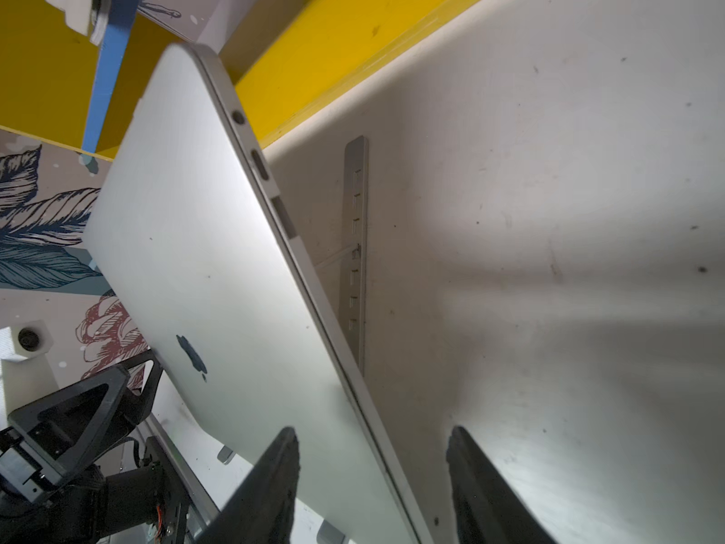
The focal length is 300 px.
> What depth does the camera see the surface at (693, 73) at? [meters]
~0.102 meters.
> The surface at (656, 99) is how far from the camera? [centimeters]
~10.9 centimeters.
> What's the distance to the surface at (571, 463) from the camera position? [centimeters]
~11.5 centimeters.
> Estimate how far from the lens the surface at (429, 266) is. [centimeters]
~17.1 centimeters.
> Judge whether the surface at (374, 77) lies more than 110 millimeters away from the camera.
Yep.
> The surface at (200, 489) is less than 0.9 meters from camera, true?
Yep.
